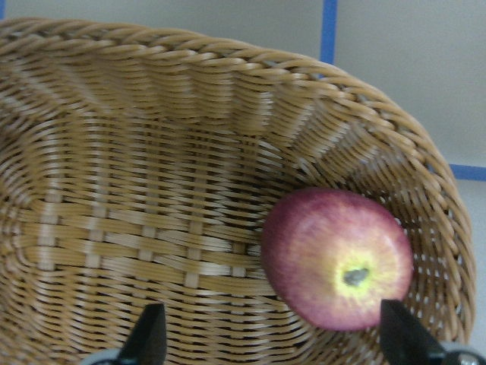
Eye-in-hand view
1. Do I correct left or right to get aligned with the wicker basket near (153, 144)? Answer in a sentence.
The wicker basket is positioned to the gripper's left.
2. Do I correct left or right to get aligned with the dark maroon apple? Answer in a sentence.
The dark maroon apple is positioned to the gripper's right.
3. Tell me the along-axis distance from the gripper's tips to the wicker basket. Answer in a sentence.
Counting only the direction the gripper points, the wicker basket is ahead of the jaw tips by 7.7 cm.
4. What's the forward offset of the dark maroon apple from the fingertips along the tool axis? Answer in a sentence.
Depth-wise, along the approach, the dark maroon apple lies in front of the fingers by 0.6 cm.
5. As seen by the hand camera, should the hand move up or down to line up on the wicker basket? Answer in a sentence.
Aiming the end effector at the wicker basket requires, in the camera image, a move up.
